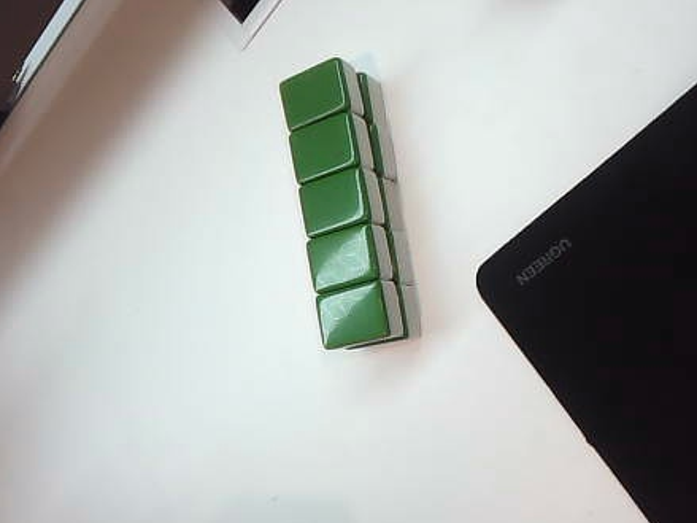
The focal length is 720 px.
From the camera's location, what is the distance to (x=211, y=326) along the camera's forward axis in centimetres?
51.5

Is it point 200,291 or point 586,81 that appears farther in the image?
point 200,291

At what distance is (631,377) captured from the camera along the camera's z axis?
36.3 centimetres

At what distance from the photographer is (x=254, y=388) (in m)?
0.492

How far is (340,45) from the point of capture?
0.474m

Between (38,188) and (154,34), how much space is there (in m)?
0.165

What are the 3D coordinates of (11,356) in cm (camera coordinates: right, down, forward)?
(-27.7, 7.9, 62.1)

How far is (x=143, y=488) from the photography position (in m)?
0.538

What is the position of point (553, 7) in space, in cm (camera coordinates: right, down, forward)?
(11.5, -14.3, 40.2)

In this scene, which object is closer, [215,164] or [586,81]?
[586,81]

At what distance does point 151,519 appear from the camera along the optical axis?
0.532 metres

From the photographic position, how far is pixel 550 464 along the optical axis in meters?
0.385

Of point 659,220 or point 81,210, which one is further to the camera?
point 81,210

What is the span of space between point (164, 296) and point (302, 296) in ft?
0.397

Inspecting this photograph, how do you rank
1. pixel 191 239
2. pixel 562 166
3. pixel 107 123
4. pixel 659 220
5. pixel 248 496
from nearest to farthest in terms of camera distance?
pixel 659 220, pixel 562 166, pixel 248 496, pixel 191 239, pixel 107 123

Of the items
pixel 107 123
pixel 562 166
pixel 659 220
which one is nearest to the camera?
pixel 659 220

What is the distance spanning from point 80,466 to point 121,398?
0.226 ft

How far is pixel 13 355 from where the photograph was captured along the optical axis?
62.1cm

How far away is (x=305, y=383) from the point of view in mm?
471

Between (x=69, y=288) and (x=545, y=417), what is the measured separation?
1.284 feet

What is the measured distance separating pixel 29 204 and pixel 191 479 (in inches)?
10.73

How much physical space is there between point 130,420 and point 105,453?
3.6 centimetres

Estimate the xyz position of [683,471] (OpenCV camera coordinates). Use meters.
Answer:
(0.167, 0.105, 0.347)
